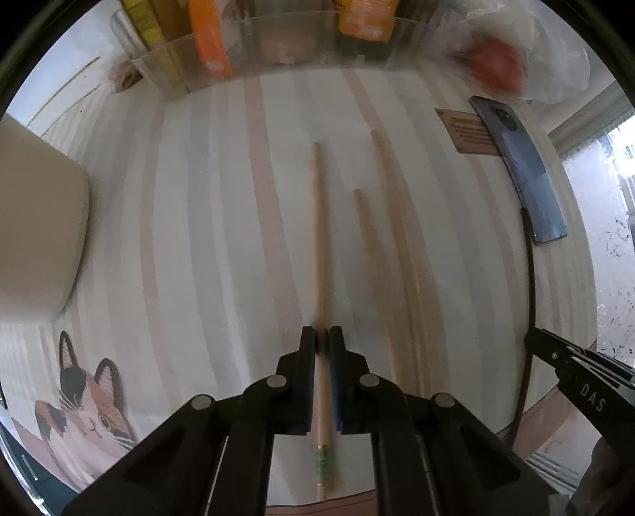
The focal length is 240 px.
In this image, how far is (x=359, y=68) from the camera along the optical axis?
16.7cm

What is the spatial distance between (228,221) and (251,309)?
54 mm

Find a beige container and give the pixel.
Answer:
(35, 222)

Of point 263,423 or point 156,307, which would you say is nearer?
point 263,423

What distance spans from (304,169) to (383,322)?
106 millimetres

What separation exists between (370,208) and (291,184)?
51 mm

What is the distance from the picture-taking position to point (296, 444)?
121mm

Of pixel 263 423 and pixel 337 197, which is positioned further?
pixel 337 197

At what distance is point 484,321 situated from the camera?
140 millimetres

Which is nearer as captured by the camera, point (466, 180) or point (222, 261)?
point (222, 261)

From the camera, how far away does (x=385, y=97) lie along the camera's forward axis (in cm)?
16.2

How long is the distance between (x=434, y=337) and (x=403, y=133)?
149mm

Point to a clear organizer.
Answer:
(237, 52)

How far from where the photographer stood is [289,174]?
0.475 ft

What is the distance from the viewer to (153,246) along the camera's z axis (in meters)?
0.132

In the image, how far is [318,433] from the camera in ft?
0.398

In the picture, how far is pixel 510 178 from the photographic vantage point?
15.9cm

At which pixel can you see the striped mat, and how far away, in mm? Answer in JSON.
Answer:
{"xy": [198, 218], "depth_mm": 137}

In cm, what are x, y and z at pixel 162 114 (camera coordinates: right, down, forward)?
(-13.9, -13.8, 14.8)

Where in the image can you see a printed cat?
(91, 409)

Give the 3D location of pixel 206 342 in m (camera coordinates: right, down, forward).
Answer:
(-0.066, 0.043, 0.127)
